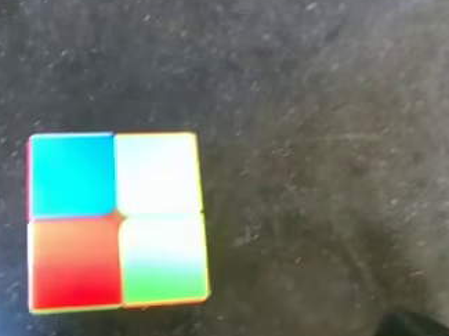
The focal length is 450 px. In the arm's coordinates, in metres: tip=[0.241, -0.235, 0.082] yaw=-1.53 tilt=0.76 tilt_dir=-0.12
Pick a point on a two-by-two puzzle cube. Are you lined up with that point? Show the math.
Two-by-two puzzle cube: pixel (118, 221)
Going straight down, the gripper lands at: (146, 301)
Gap right in the image ~ -0.008 m
Gap up in the image ~ 0.021 m
Image right, in the arm's axes = (cos(yaw), sin(yaw)) = (cos(-1.53), sin(-1.53)) = (0.041, -0.999)
Image up, in the arm's axes = (-sin(yaw), cos(yaw)) = (0.999, 0.041)
Move = gap right * image right + gap up * image up = -0.008 * (0.041, -0.999) + 0.021 * (0.999, 0.041) = (0.021, 0.009) m
Target = tip + move = (0.241, -0.235) + (0.021, 0.009) = (0.262, -0.226) m
Length of the move = sqrt(0.021**2 + 0.009**2) = 0.023 m
Lined up (within 0.02 m)? 0.023 >= 0.02, so no
